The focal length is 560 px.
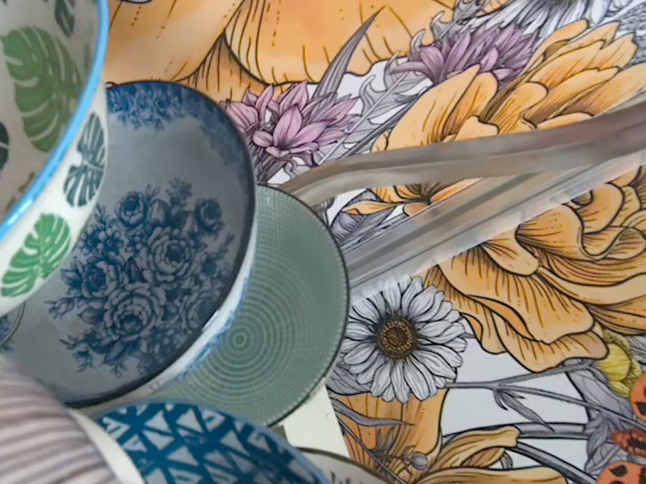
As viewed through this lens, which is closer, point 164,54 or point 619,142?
point 619,142

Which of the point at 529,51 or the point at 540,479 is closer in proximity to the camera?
the point at 529,51

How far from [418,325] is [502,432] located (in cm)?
11.6

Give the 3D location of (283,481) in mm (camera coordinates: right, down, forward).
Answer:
(-11, 56, 140)

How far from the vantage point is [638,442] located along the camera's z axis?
55.1cm

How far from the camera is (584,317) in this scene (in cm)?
59.0

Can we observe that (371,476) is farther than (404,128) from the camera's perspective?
No

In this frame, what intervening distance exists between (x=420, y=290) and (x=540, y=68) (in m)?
0.229

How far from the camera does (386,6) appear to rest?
38.3 centimetres

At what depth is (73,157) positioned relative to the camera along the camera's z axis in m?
0.109

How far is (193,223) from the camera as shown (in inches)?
8.37

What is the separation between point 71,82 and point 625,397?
536 millimetres

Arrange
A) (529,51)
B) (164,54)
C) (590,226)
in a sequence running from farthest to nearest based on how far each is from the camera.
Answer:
(590,226), (529,51), (164,54)

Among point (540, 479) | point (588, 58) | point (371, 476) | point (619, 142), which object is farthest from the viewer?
point (540, 479)

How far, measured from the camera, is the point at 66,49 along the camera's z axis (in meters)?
0.148

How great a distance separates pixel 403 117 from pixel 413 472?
323mm

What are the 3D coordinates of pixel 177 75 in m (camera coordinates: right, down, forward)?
(-0.093, -0.100, 0.350)

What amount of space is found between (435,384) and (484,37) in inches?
12.31

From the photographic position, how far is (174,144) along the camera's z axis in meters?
0.210

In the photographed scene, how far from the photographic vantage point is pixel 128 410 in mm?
147

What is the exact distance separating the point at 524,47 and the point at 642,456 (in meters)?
0.315

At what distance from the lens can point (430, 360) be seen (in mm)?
625

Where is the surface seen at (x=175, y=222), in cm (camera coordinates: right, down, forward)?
(-5.9, -0.7, 21.9)
